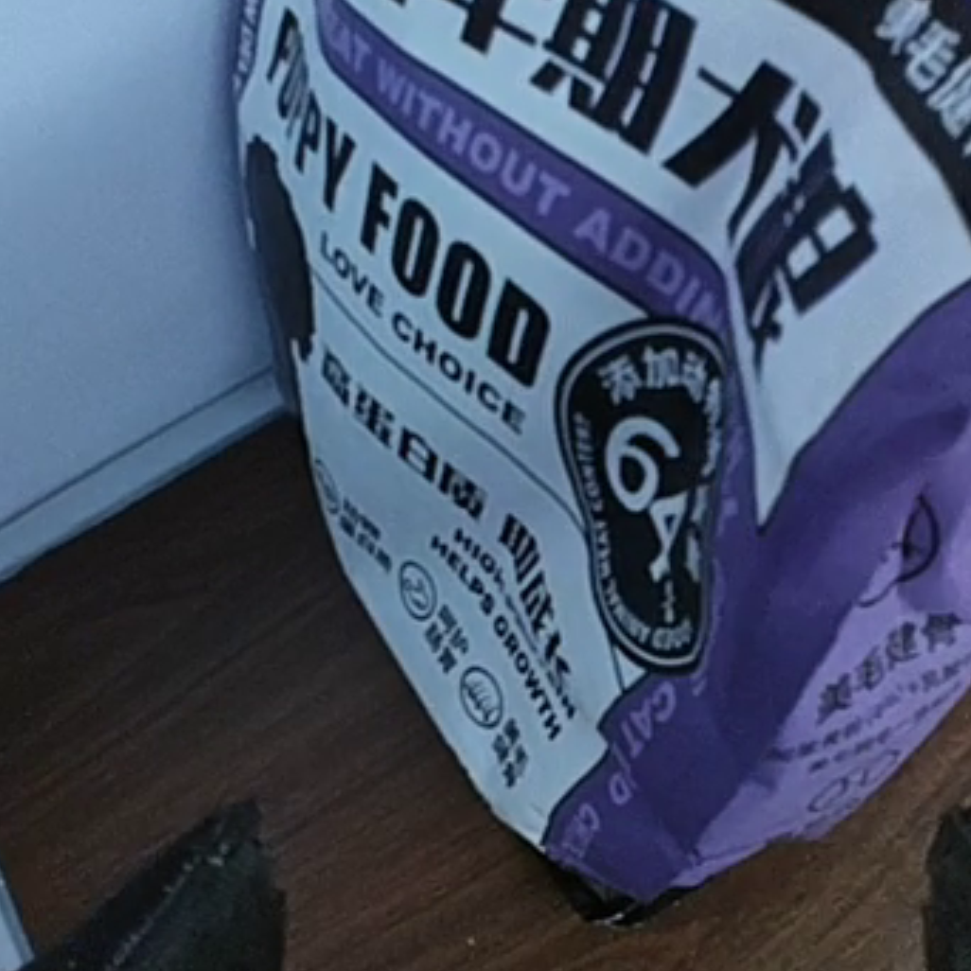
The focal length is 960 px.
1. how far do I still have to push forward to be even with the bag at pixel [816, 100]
7 centimeters along the approach axis.
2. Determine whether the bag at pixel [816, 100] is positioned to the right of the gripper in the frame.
yes
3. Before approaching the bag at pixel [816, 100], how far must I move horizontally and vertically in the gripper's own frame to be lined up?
Shift 3 centimeters to the right and 7 centimeters up.
